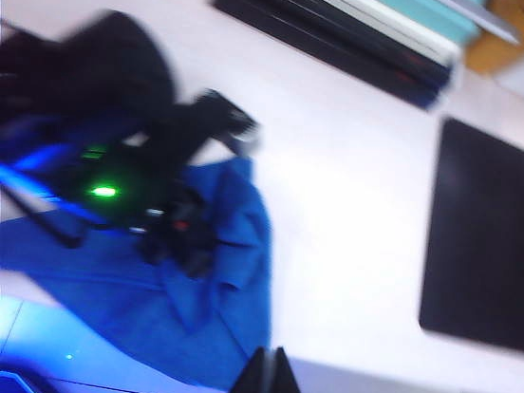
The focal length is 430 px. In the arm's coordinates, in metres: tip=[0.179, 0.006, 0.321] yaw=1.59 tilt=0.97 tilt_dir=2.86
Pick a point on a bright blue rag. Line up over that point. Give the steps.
Bright blue rag: pixel (196, 330)
Going straight down, the gripper lands at: (158, 346)
Gap right in the image ≈ 0.028 m
Gap up in the image ≈ 0.013 m
Image right, in the arm's axes = (cos(yaw), sin(yaw)) = (cos(1.59), sin(1.59)) = (-0.019, 1.000)
Image up, in the arm's axes = (-sin(yaw), cos(yaw)) = (-1.000, -0.019)
Move = gap right × image right + gap up × image up = 0.028 × (-0.019, 1.000) + 0.013 × (-1.000, -0.019) = (-0.014, 0.028) m
New position = tip + move = (0.179, 0.006) + (-0.014, 0.028) = (0.165, 0.034) m
Length of the move = √((-0.014)² + 0.028²) = 0.031 m
Lined up before the move (within 0.02 m)? 0.031 ≥ 0.02, so no
